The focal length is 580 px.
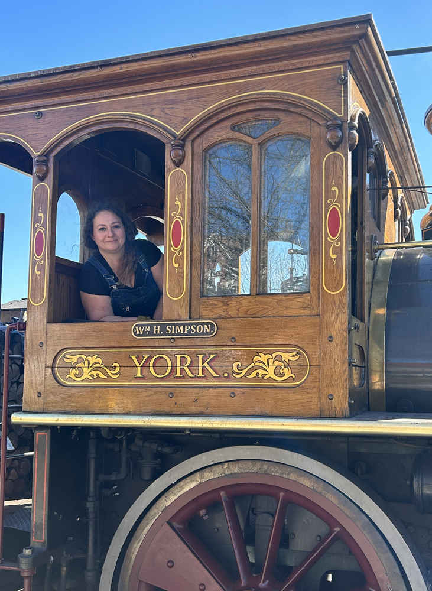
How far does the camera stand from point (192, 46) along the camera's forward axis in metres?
2.79

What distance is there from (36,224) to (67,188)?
685 mm

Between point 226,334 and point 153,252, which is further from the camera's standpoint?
point 153,252

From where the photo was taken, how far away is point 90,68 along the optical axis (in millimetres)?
2992

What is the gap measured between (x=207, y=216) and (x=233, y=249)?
22 cm

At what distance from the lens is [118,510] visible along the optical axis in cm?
314

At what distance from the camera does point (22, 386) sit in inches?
146

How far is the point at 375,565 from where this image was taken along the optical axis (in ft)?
7.86

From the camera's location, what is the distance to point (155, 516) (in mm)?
2762

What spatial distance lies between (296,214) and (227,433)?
3.55ft

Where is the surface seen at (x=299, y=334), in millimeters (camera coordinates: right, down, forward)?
(370, 174, 2568)

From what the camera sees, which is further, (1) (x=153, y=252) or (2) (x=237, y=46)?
(1) (x=153, y=252)

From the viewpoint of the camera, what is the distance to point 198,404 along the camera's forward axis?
2.66 meters

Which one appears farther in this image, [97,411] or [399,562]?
[97,411]

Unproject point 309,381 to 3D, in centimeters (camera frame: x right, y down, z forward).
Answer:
(41, 37, 252)

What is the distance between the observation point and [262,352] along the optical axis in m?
2.60

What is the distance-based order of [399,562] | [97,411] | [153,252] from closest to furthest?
[399,562]
[97,411]
[153,252]

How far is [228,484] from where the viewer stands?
2682mm

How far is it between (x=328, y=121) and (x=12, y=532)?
277cm

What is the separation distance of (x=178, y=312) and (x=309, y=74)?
4.17 ft

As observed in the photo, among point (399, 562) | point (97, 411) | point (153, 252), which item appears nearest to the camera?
point (399, 562)

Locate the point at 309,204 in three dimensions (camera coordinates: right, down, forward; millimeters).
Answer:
(430, -421, 2668)

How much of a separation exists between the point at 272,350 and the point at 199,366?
1.16 ft
